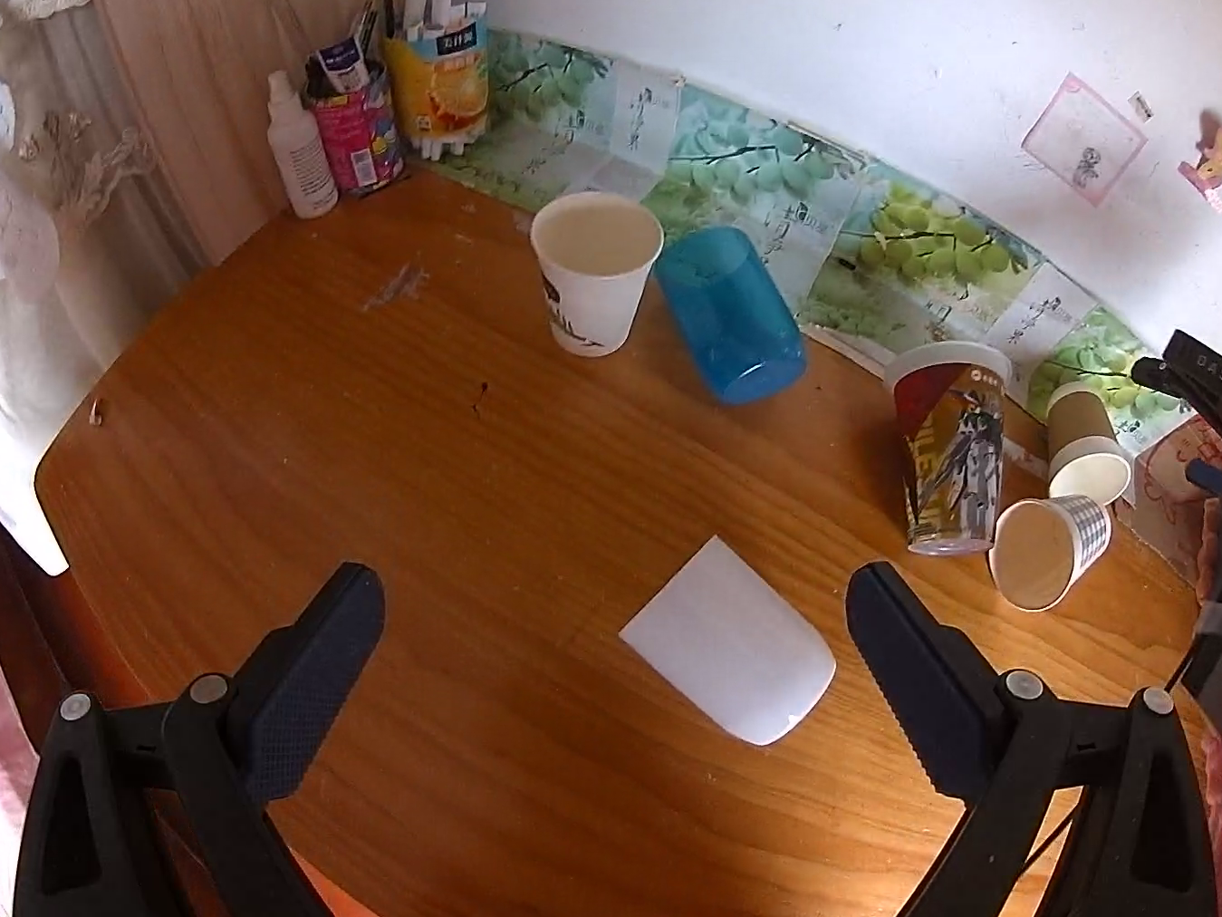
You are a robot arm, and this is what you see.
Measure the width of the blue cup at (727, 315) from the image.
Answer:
About 6.6 cm
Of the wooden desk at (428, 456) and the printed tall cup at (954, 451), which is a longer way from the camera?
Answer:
The wooden desk
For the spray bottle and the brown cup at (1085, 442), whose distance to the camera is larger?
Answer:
The spray bottle
